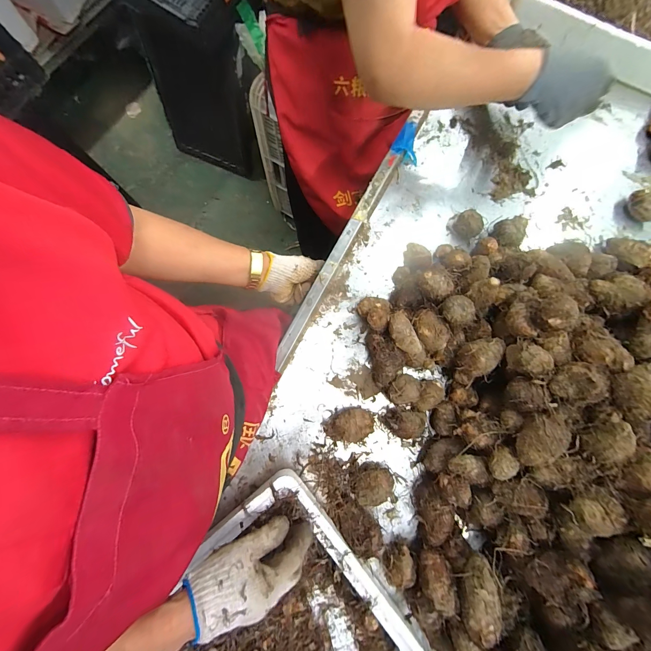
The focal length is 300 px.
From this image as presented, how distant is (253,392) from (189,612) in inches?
8.79

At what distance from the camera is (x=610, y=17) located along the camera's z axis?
1.732 feet

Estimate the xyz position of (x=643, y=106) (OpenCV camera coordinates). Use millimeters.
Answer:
(589, -406, 554)

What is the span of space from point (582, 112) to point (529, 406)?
0.434 m

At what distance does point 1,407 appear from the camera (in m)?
0.135

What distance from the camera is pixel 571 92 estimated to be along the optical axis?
0.421 meters

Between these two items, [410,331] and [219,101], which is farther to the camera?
[219,101]

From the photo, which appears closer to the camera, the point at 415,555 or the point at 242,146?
the point at 415,555

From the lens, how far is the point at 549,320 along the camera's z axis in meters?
0.368

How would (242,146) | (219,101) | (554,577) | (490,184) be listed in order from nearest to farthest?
(554,577), (490,184), (219,101), (242,146)

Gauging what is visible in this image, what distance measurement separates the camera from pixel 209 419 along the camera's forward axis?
278 millimetres

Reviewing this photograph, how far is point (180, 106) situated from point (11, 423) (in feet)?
5.075

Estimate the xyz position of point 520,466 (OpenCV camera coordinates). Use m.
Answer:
(0.242, 0.174, 0.371)

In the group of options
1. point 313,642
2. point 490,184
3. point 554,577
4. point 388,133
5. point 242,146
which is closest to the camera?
point 554,577

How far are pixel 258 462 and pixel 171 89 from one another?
146.6cm

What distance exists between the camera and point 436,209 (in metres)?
0.531

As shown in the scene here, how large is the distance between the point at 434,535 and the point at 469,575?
0.180 ft

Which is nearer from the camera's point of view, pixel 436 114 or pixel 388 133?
pixel 436 114

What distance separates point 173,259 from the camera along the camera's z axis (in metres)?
0.370

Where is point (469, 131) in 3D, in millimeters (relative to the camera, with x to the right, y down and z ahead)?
(268, -359, 555)

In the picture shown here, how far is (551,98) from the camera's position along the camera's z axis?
423 mm

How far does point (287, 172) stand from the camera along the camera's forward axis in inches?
41.18

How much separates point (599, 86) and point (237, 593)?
771 millimetres
